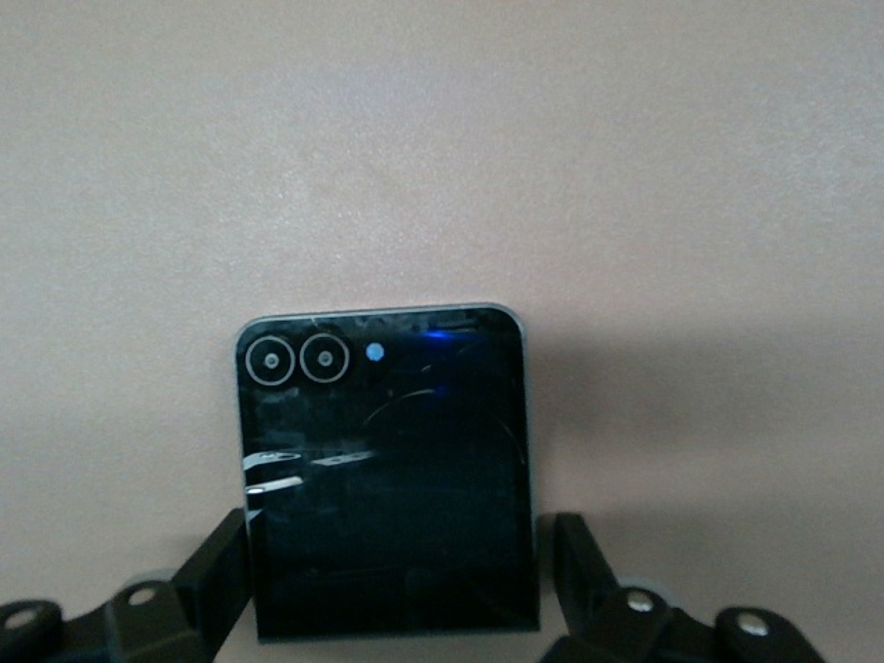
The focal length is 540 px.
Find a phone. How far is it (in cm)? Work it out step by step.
Location: (384, 417)
Edges: (377, 311), (396, 633)
Apparent size = sqrt((396 - 377)**2 + (633 - 311)**2) = 323 px
Actual size ~ 7.8 cm
Depth = focal length * actual size / apparent size = 540 * 7.8 / 323 = 13.0 cm
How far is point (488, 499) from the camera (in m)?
0.128
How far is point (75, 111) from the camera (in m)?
0.144
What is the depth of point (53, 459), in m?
0.149
